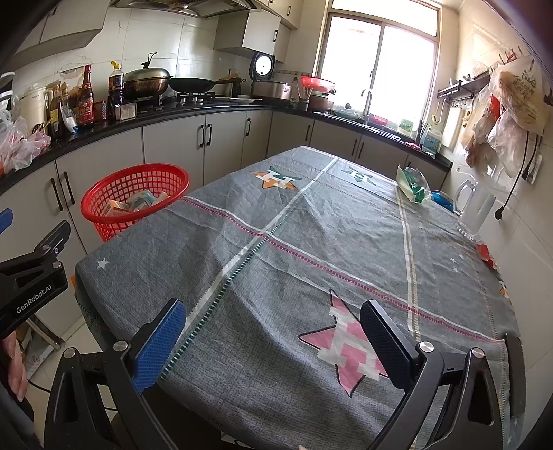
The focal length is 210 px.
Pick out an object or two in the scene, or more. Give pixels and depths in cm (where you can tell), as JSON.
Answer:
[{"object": "clear pitcher", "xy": [473, 211]}, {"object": "red wrapper", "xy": [486, 257]}, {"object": "grey tablecloth", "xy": [310, 242], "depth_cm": 27.0}]

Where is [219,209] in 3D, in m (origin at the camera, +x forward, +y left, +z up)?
(0.283, 0.072, 0.040)

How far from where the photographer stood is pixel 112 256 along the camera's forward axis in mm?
187

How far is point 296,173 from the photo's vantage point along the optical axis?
0.452 m

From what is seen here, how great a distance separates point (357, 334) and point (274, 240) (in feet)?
0.477

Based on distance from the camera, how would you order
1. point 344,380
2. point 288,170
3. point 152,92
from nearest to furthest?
point 344,380
point 288,170
point 152,92

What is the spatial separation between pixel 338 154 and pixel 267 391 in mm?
1606

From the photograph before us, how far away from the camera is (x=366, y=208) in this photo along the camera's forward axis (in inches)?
15.18

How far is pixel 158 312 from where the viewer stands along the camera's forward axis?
15.6 cm

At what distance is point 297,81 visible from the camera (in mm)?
1697

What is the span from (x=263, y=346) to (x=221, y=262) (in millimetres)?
96

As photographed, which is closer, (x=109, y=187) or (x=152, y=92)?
(x=109, y=187)

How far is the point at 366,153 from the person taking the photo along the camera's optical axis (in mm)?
1352

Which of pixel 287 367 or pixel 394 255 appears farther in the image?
pixel 394 255

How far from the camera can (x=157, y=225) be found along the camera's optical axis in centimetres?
24.2

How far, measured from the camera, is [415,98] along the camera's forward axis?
1.306 m

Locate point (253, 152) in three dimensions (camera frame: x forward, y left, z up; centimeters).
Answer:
(154.5, 14.9, 67.3)

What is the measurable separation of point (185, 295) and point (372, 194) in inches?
17.41
